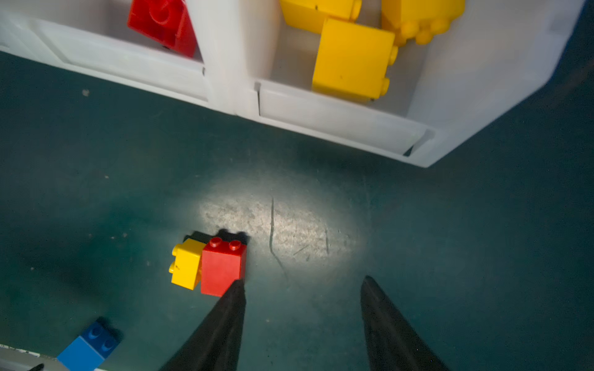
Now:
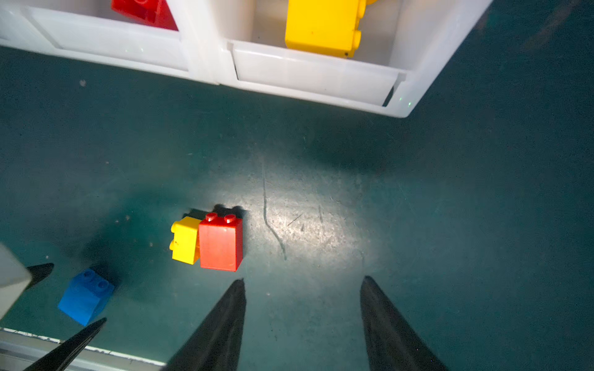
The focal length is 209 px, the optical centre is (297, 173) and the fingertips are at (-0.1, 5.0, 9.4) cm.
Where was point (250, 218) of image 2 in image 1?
[255, 245]
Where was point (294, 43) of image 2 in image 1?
[321, 85]
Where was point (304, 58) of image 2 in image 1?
[332, 105]
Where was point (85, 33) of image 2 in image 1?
[99, 53]
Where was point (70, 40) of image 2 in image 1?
[80, 56]
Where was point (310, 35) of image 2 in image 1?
[338, 79]
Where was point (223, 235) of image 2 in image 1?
[227, 263]
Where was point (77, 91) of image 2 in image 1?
[77, 101]
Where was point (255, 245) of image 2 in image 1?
[258, 272]
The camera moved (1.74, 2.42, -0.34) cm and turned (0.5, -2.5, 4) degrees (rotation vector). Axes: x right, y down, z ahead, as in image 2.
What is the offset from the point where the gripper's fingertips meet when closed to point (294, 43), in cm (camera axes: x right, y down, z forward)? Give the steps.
Same point in image 1: (321, 85)
Lens distortion: small
With the camera's turn undone = (321, 85) rotated by (-0.5, 2.5, -4) degrees = (324, 85)
Parallax in y = 85 - 43 = 42 px
Pixels from centre = 85 - 173 = -88 px
Depth = (focal length * move down - pixels from centre * move ahead) / parallax = (209 * 2.42 - (-88) * (-0.34)) / 42 = (505.78 - 29.92) / 42 = 475.86 / 42 = 11.3 cm
Right of the camera ≈ -0.1 cm
Down from the camera ≈ -6.6 cm
Offset = (right, down, depth) - fingertips = (-0.1, -6.6, 11.3) - (-0.1, 5.0, 9.4) = (0.0, -11.6, 1.9) cm
Between the fingers? no
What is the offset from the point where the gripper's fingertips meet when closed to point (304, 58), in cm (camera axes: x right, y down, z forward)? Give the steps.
Same point in image 1: (332, 105)
Lens distortion: small, but non-square pixels can throw off triangulation
Depth by eye ≈ 11.4 cm
Right of the camera ≈ 0.4 cm
Down from the camera ≈ -5.9 cm
Offset = (right, down, depth) - fingertips = (0.4, -5.9, 11.4) - (-0.1, 5.0, 9.4) = (0.5, -10.9, 2.0) cm
Between the fingers? no
